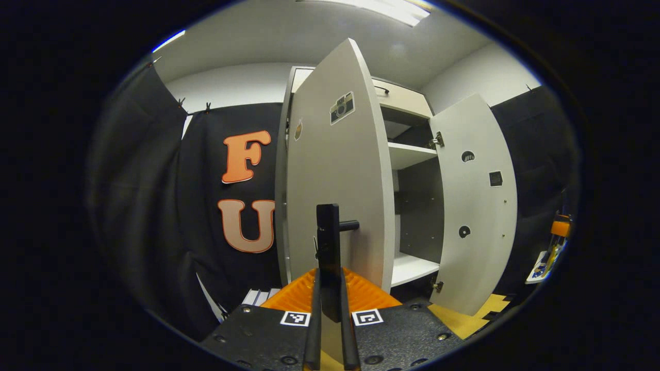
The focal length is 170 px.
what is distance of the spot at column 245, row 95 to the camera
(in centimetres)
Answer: The spot at column 245, row 95 sits about 70.0 centimetres away.
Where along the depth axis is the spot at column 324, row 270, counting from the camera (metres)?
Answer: 0.120 metres.
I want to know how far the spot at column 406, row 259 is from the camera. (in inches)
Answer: Depth: 16.8 inches.
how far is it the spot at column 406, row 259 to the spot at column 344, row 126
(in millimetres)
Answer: 476 millimetres or so.
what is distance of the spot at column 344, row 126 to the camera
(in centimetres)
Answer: 15.7 centimetres.
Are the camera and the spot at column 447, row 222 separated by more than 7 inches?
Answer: yes
